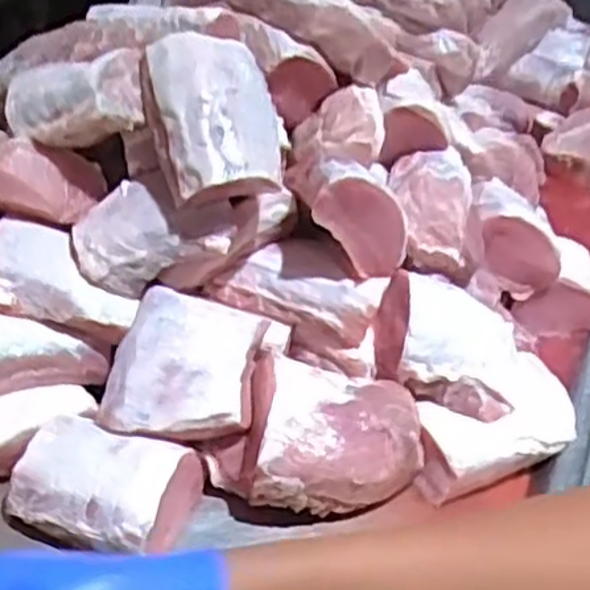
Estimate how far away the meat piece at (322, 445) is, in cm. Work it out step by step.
Edge pixels: (246, 448), (422, 448)
Physical size ≈ 16.4 cm
Apparent size = 422 - 246 = 176 px
Focal length ≈ 850 px
Distance = focal length · physical size / apparent size = 850 · 16.4 / 176 = 79.2 cm
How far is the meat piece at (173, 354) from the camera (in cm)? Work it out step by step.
Edge pixels: (203, 298), (163, 439)
Physical size ≈ 14.2 cm
Apparent size = √((203 - 163)² + (439 - 298)²) = 147 px
Distance = focal length · physical size / apparent size = 850 · 14.2 / 147 = 82.1 cm
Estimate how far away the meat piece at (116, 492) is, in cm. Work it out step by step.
Edge pixels: (14, 466), (192, 516)
Physical size ≈ 16.8 cm
Apparent size = √((192 - 14)² + (516 - 466)²) = 185 px
Distance = focal length · physical size / apparent size = 850 · 16.8 / 185 = 77.2 cm
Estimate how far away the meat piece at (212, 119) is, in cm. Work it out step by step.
Edge pixels: (193, 32), (193, 204)
Physical size ≈ 16.7 cm
Apparent size = 204 - 32 = 172 px
Distance = focal length · physical size / apparent size = 850 · 16.7 / 172 = 82.5 cm
